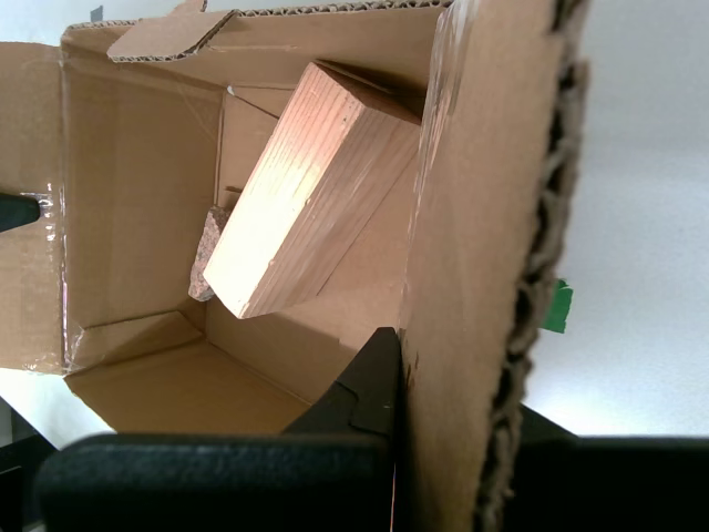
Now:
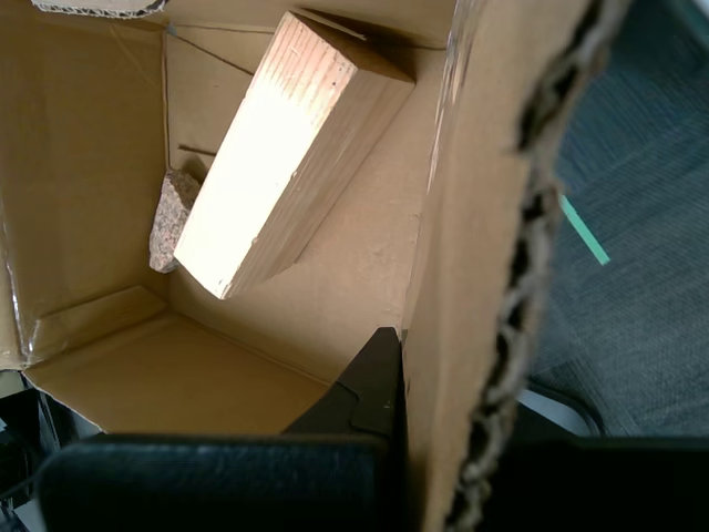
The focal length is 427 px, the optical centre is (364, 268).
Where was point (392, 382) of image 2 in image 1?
on the gripper
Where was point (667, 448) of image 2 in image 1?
on the gripper
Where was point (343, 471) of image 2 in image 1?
on the gripper
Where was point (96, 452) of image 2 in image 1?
on the gripper
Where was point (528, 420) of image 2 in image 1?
on the gripper
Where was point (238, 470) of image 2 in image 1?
on the gripper
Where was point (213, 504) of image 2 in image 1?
on the gripper
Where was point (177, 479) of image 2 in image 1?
on the gripper
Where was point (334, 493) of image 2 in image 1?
on the gripper
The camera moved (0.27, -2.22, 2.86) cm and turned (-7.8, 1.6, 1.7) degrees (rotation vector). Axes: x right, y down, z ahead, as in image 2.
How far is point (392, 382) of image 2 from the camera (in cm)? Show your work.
Same point in image 1: it moves with the camera, so can't triangulate
Depth by eye ≈ 7.3 cm
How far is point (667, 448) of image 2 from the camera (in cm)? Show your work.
Same point in image 1: it moves with the camera, so can't triangulate
Depth by eye ≈ 3.4 cm
